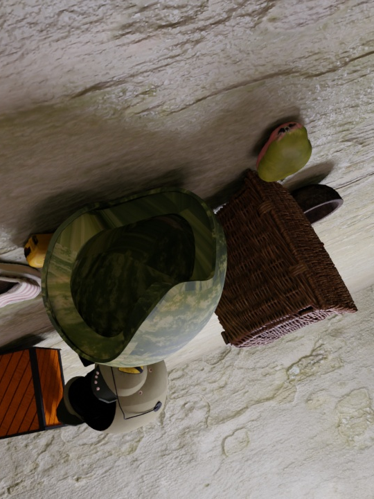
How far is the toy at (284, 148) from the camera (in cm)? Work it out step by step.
Opposite edges: (283, 123), (283, 179)
Real span ~ 7.9 cm
Span in pixels = 179 - 123 = 56 px
Focal length ~ 640 px
Depth = focal length * real span / span in pixels = 640 * 7.9 / 56 = 90.3 cm
